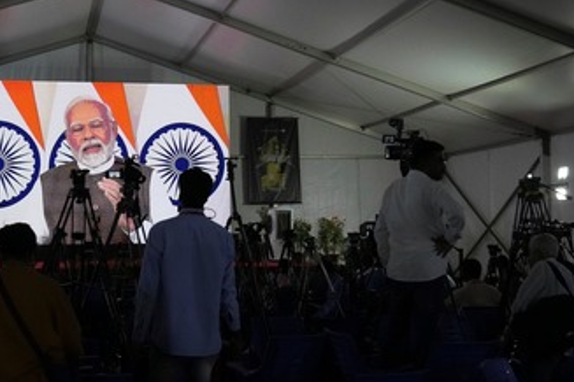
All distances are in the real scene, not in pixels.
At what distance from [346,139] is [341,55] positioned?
13.0ft

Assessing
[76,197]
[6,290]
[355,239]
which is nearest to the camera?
[6,290]

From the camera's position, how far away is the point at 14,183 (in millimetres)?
11591

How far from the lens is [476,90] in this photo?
11298 mm

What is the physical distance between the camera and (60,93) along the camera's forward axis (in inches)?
474

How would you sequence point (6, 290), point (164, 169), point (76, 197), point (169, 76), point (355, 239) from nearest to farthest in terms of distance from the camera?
point (6, 290)
point (76, 197)
point (355, 239)
point (164, 169)
point (169, 76)

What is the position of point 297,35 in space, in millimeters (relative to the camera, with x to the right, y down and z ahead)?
(142, -2372, 11409)

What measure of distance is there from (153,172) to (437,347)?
9.30 metres

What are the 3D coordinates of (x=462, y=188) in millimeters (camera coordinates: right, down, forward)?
(3301, -41, 14541)

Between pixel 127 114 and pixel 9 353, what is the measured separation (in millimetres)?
10292

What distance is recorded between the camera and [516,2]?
847 centimetres

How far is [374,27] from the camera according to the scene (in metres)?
10.3

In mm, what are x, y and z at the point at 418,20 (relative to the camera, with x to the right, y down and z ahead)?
(1623, -2142, 9571)

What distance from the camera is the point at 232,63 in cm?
1372

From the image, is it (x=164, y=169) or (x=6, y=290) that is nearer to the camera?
(x=6, y=290)

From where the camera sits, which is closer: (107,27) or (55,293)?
(55,293)

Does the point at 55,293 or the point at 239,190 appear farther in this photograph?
the point at 239,190

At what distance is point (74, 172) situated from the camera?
5.95 meters

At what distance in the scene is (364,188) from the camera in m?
15.6

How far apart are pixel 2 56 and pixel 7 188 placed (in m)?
3.12

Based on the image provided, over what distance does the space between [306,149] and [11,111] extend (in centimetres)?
609

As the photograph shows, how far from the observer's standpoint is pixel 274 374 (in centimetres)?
367

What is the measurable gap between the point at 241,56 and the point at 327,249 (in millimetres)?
3772
